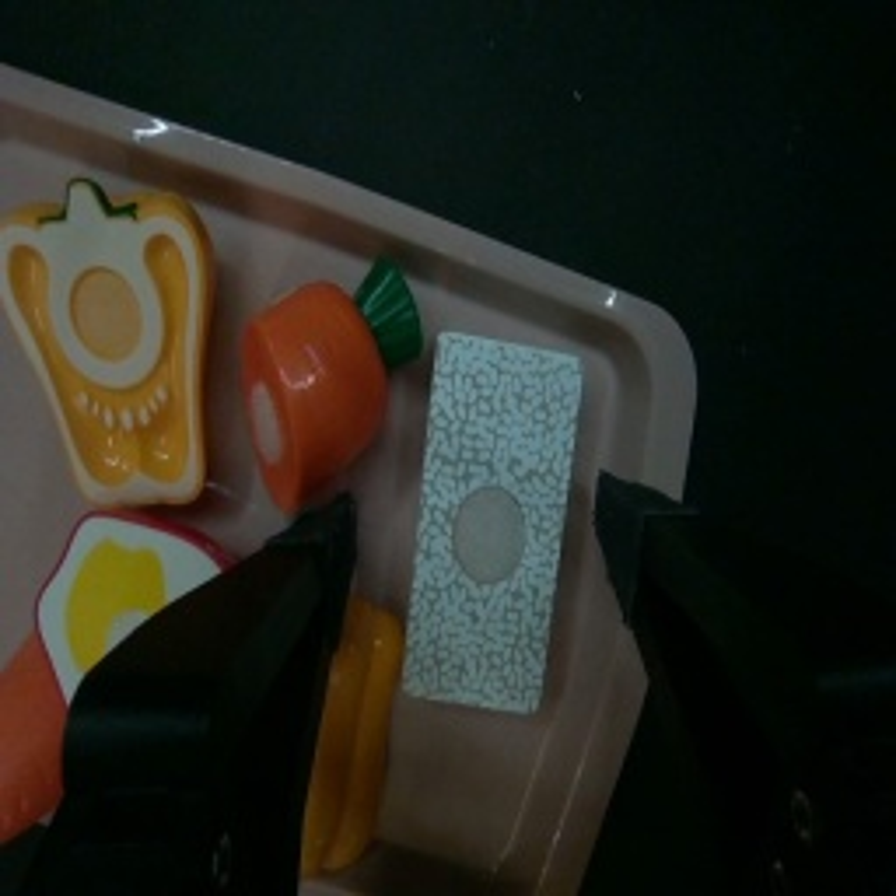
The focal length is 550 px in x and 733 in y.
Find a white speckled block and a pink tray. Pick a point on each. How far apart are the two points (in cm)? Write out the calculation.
White speckled block: at (491, 519), depth ≈ 14.5 cm
Pink tray: at (666, 351), depth ≈ 15.2 cm
Gap in the image plane ≈ 6.0 cm
Depth gap = 15.2 - 14.5 = 0.7 cm
Straight-line distance = √(gap in the image plane² + depth gap²) = √(6.0² + 0.7²) = 6.0 cm
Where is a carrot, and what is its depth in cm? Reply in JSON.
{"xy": [313, 379], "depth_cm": 13.0}
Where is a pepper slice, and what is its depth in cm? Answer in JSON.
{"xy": [113, 323], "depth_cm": 13.6}
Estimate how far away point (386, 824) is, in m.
0.167
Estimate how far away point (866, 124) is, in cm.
15.4
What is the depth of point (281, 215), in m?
0.155
